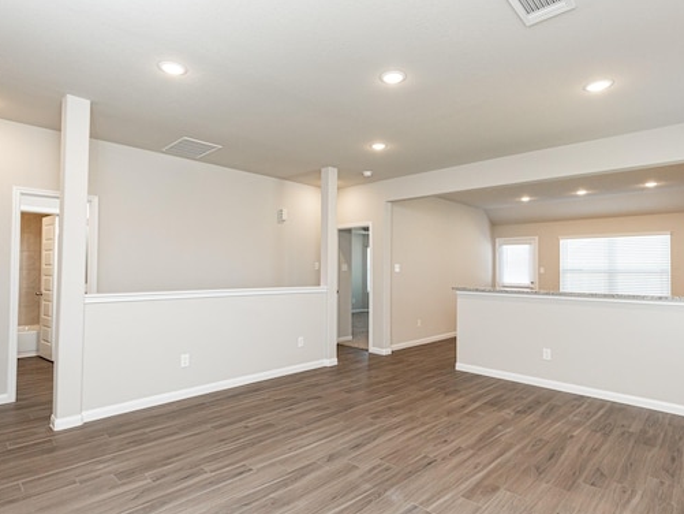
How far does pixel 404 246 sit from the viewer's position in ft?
21.5

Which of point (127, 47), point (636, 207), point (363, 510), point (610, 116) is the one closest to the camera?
point (363, 510)

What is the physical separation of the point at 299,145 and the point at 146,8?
242 cm

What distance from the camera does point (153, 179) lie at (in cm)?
477

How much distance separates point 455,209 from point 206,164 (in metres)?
4.69

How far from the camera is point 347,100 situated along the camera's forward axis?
3310 millimetres

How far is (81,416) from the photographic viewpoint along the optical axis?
3.30 meters

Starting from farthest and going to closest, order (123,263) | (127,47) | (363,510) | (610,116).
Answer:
(123,263), (610,116), (127,47), (363,510)

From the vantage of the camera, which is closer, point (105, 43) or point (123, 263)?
point (105, 43)

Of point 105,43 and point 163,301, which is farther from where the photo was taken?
point 163,301

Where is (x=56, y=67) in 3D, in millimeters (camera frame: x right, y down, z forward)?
(-1973, -1304, 2818)

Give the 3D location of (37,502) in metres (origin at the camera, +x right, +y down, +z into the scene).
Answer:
(-1.67, 1.35, 2.18)

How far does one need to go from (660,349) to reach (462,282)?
14.0 feet

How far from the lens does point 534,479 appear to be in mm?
2471

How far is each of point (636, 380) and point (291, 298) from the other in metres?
3.74

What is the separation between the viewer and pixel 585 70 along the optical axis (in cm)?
277

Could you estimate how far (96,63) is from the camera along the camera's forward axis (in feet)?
9.05

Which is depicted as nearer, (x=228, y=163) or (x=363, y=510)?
(x=363, y=510)

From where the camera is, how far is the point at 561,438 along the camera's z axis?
10.2 feet

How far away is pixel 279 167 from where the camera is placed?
5479mm

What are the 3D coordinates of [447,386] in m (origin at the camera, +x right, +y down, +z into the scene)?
(1.17, 1.44, 4.47)

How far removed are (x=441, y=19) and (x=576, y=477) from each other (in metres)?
2.83

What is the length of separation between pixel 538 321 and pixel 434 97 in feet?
9.30
